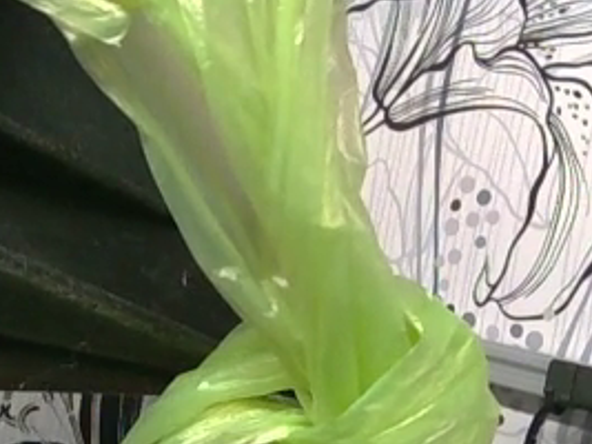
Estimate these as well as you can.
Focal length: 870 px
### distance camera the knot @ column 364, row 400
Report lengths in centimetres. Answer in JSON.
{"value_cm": 11.6}

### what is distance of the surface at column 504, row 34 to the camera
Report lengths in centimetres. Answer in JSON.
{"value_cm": 72.2}

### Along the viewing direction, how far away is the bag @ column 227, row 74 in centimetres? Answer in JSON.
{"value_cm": 11.4}

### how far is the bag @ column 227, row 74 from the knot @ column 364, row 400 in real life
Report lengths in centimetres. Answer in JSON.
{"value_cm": 4.7}

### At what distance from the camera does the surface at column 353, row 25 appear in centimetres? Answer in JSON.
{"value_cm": 81.4}

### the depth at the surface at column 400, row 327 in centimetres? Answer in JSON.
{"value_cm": 12.4}

